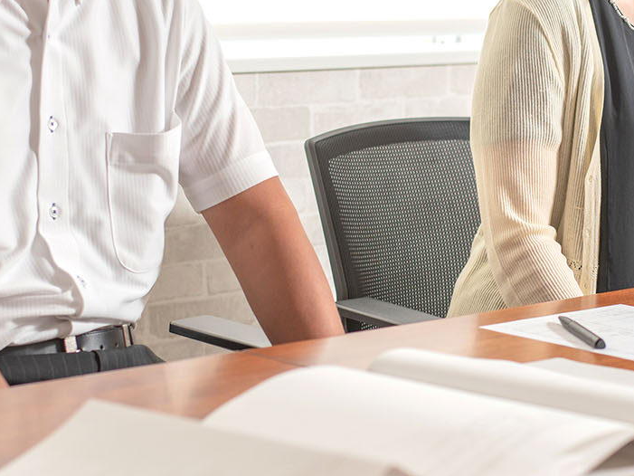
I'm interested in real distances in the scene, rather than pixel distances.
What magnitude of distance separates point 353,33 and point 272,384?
2.21 metres

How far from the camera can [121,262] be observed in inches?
72.0

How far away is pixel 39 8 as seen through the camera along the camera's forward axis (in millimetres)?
1779

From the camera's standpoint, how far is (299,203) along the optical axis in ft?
10.3

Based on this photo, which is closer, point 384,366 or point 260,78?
point 384,366

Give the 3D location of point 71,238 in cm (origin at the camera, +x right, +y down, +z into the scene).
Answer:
(-33, 0, 177)

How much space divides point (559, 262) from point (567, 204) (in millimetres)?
135

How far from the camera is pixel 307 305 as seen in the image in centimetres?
184

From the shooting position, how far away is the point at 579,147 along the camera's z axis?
1994mm

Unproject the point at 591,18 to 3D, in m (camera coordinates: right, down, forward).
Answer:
(0.43, -0.34, 2.02)

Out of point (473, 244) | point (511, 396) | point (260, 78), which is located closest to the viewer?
point (511, 396)

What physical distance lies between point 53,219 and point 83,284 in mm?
94

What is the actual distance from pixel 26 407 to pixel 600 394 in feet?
1.57

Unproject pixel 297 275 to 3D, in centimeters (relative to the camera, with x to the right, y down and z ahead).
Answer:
(-3, 5, 184)

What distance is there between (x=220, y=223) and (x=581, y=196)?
1.80 feet

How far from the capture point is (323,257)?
3.22 m

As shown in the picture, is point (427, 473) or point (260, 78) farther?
point (260, 78)

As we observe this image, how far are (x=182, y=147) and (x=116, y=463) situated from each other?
3.54 ft

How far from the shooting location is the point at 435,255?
2.23 m

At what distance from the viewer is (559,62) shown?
6.44ft

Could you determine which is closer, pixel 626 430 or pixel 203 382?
pixel 626 430

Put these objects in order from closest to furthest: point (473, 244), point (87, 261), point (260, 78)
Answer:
point (87, 261) < point (473, 244) < point (260, 78)

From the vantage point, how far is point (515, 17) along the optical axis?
6.50 ft
